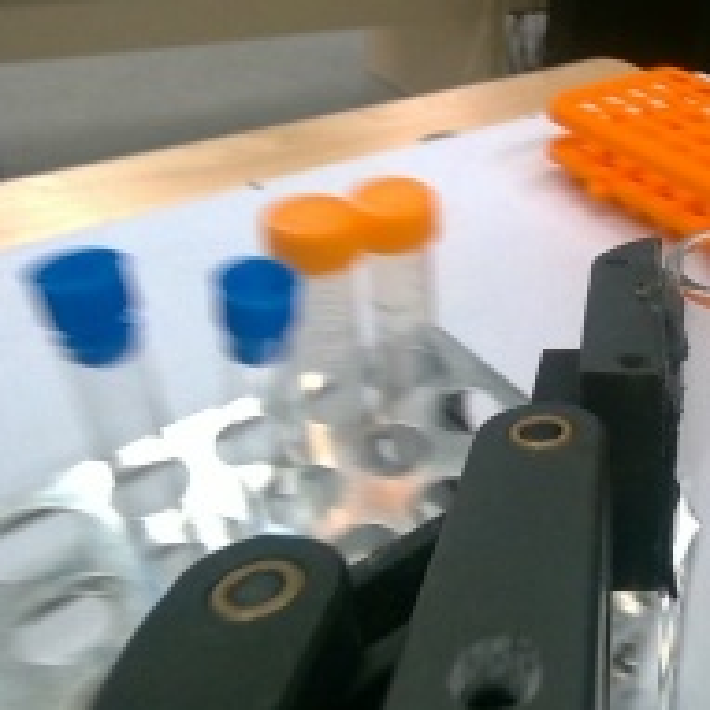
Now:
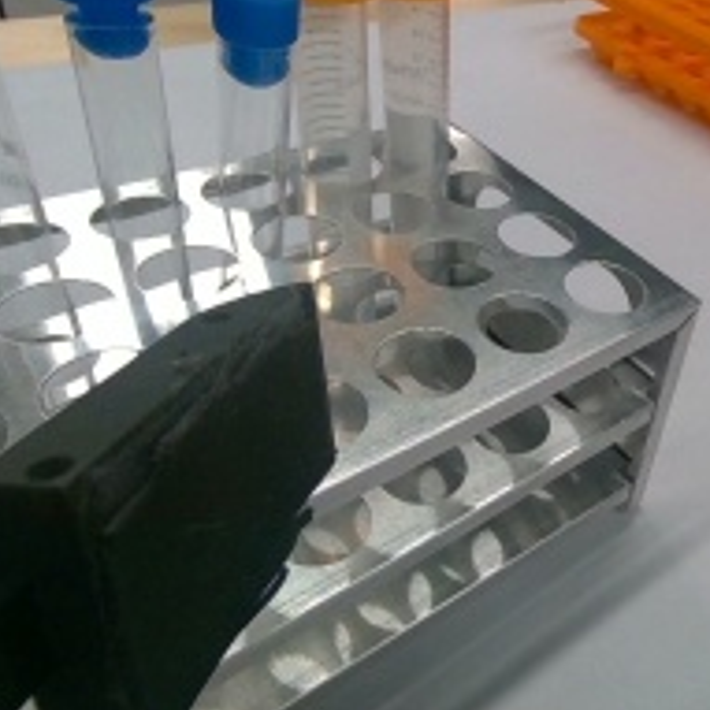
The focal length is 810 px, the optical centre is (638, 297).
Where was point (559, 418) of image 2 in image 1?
hidden
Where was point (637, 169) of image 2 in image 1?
hidden
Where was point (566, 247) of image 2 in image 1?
hidden
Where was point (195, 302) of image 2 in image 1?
hidden
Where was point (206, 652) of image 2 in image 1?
on the gripper
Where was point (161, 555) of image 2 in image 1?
on the gripper
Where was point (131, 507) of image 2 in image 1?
on the gripper
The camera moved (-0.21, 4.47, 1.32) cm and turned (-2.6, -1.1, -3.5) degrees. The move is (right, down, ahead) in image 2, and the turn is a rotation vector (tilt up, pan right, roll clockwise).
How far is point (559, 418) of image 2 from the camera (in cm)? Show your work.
Same point in image 1: hidden, so can't triangulate
Depth by eye ≈ 18.8 cm
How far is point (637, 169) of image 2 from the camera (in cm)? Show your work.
Same point in image 1: hidden, so can't triangulate
Depth by eye ≈ 38.5 cm
